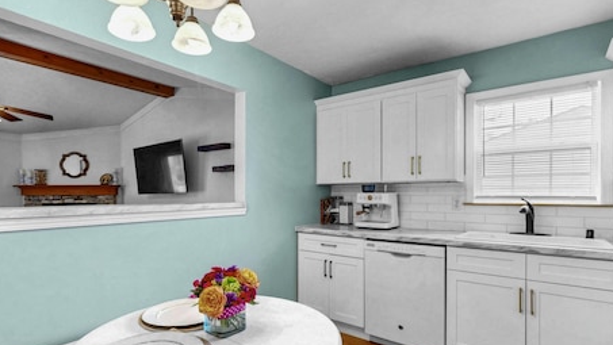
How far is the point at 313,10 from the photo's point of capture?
8.12 feet

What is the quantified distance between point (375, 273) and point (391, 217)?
0.62 meters

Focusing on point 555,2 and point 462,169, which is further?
point 462,169

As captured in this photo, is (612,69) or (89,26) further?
(612,69)

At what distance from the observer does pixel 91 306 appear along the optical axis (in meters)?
1.81

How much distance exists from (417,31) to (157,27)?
199cm

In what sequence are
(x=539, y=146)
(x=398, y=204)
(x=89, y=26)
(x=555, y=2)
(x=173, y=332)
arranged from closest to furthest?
(x=173, y=332) → (x=89, y=26) → (x=555, y=2) → (x=539, y=146) → (x=398, y=204)

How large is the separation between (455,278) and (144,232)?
7.44 ft

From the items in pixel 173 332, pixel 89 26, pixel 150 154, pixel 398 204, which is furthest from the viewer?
pixel 150 154

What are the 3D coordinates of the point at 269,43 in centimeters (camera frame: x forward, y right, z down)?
(297, -33, -112)

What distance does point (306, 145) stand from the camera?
362 cm

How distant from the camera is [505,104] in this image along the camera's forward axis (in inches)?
120

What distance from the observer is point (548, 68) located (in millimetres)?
2821

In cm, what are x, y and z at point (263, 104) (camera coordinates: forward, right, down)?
(309, -41, -62)

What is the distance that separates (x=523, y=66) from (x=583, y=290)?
1.84 m

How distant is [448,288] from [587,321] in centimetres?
80

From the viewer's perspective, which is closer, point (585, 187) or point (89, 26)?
point (89, 26)

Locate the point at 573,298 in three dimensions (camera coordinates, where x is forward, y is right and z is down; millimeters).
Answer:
(2090, 1669, 799)

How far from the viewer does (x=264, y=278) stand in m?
2.96

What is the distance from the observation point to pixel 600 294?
2.01m

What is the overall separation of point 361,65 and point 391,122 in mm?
699

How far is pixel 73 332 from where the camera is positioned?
1720mm

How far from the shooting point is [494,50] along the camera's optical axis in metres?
3.07
